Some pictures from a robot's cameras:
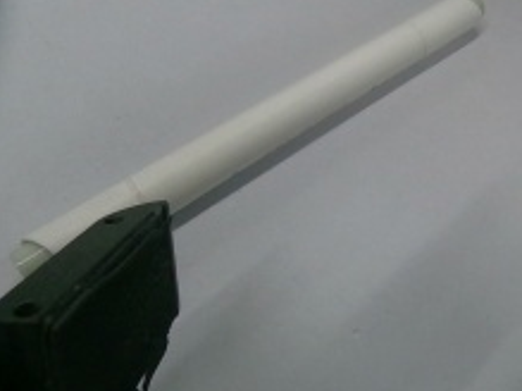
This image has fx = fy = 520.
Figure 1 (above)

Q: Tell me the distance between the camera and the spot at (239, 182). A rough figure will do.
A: I'd estimate 14 cm.
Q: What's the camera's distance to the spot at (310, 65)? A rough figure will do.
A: 16 cm from the camera.
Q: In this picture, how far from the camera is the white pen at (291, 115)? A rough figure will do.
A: The white pen at (291, 115) sits about 14 cm away.
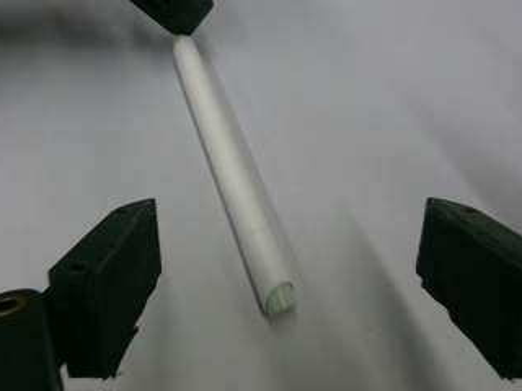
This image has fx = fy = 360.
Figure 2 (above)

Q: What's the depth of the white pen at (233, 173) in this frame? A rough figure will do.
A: Somewhere near 14 cm.
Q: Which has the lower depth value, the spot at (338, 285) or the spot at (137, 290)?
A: The spot at (137, 290) is in front.
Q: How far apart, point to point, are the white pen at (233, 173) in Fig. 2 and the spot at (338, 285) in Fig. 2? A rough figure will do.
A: Around 6 cm.
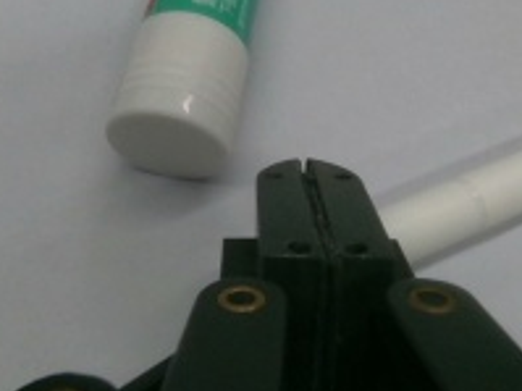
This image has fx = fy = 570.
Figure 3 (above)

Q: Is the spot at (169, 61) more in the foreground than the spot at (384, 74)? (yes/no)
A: Yes
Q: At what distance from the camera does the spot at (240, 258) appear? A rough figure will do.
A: The spot at (240, 258) sits about 9 cm away.
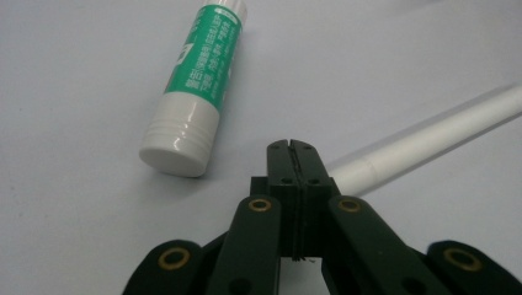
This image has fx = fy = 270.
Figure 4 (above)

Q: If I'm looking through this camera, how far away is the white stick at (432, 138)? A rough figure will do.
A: Depth: 12 cm.
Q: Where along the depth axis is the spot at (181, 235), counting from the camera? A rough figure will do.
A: I'd estimate 10 cm.
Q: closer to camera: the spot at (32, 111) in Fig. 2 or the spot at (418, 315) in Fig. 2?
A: The spot at (418, 315) in Fig. 2 is nearer the lens.
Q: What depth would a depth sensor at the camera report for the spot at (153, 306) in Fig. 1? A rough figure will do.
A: Approximately 8 cm.
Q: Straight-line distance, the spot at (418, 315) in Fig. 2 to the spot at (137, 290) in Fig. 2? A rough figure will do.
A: Just about 9 cm.
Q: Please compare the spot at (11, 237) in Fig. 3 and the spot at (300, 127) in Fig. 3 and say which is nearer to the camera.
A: The closer one is the spot at (11, 237) in Fig. 3.
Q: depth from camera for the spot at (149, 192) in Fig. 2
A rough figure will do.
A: About 15 cm from the camera.
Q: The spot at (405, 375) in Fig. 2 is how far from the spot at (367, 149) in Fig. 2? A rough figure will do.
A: roughly 9 cm
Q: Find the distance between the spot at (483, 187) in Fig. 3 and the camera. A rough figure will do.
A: Its depth is about 12 cm.
